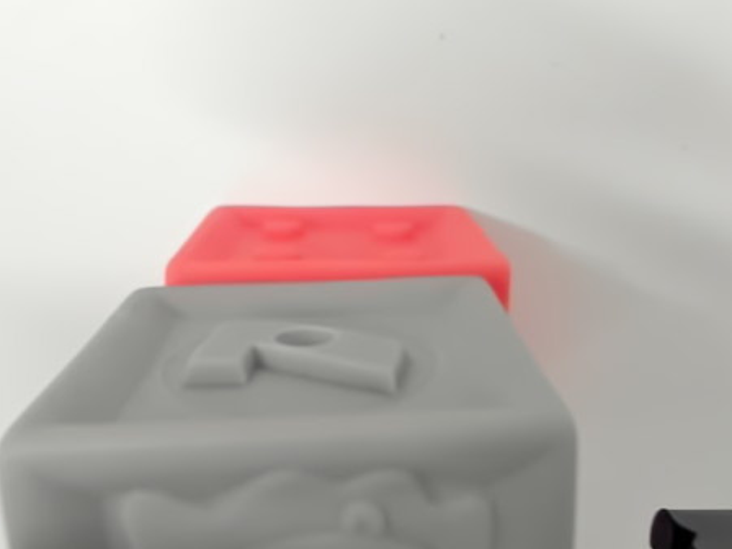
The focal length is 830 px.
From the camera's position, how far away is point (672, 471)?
19.5 cm

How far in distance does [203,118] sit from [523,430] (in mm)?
116

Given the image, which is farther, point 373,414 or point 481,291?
point 481,291

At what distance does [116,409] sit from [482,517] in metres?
0.04

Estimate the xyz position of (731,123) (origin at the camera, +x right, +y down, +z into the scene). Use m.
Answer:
(0.075, -0.031, 0.177)

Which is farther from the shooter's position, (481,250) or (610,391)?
(610,391)

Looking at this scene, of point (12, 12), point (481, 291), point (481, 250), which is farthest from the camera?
point (12, 12)

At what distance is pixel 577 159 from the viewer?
0.18m

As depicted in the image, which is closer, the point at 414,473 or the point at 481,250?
the point at 414,473

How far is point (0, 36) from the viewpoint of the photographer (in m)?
0.17

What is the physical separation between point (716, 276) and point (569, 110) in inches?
1.95

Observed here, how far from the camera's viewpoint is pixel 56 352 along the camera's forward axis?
18.4 centimetres

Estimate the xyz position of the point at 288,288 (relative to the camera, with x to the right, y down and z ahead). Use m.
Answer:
(-0.011, 0.002, 0.122)

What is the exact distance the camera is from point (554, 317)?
0.608 feet

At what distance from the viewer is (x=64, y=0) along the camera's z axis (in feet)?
0.55

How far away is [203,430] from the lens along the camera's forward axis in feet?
0.26

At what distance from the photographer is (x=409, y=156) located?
0.18 metres

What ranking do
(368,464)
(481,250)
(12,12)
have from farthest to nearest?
(12,12) > (481,250) > (368,464)

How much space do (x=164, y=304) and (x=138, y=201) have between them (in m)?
0.07

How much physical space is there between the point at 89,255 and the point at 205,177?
31mm

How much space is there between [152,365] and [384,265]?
46 millimetres

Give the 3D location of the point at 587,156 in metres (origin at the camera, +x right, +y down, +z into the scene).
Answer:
(0.046, -0.025, 0.177)

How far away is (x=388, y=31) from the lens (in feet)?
0.56
